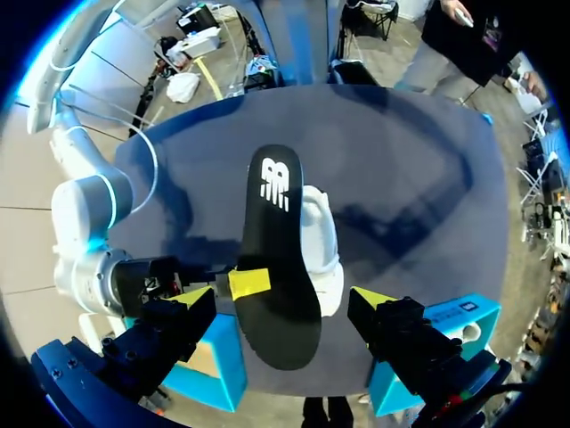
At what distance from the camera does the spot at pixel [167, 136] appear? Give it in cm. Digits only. 51.9
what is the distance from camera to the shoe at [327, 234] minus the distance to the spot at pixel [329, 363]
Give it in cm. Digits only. -7.0
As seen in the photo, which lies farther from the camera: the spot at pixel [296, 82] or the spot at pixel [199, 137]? spot at pixel [296, 82]
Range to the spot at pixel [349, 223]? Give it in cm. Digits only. 41.8
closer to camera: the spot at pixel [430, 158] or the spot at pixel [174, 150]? spot at pixel [430, 158]
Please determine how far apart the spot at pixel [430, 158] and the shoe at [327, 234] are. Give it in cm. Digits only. 37.6
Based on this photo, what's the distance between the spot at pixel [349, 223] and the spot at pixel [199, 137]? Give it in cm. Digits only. 48.9
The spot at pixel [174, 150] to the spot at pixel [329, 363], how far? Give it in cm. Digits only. 80.8
